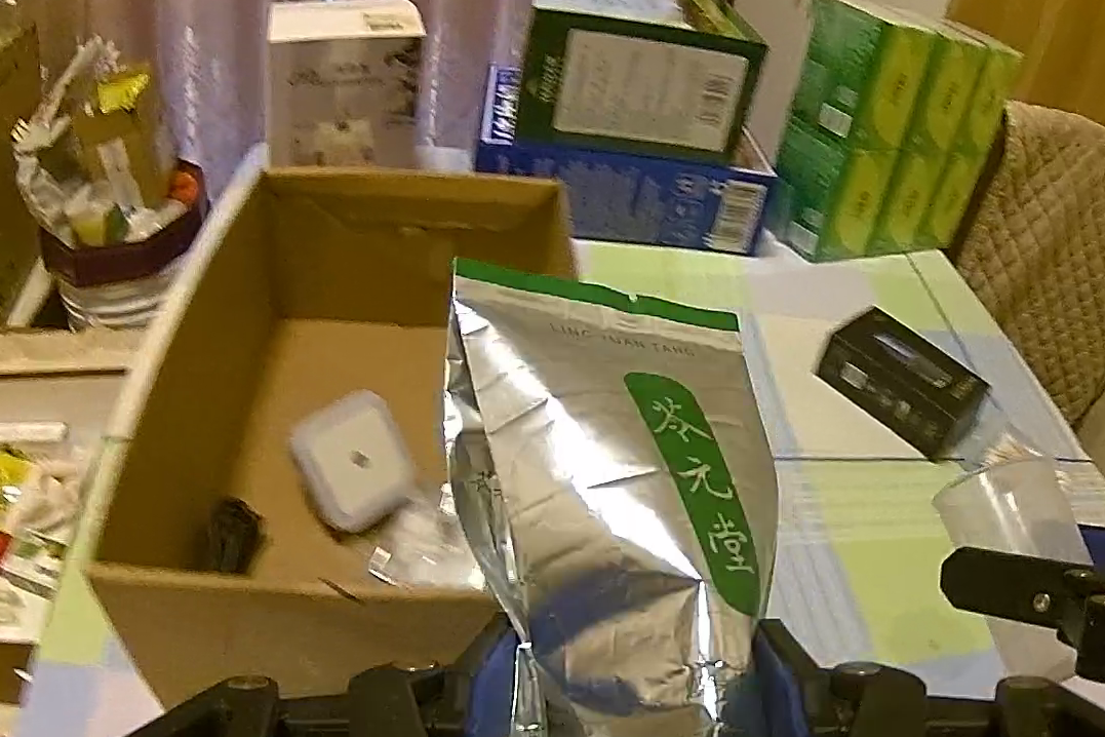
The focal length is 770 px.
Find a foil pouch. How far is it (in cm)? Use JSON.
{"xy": [610, 456], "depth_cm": 14.4}
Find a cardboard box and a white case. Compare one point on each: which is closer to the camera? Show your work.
Cardboard box: at (180, 456), depth: about 33.3 cm
White case: at (351, 461), depth: about 40.6 cm
Depths: 33.3 < 40.6
Answer: cardboard box
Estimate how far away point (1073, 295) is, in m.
1.00
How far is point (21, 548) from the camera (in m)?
0.59
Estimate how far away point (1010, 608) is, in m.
0.19
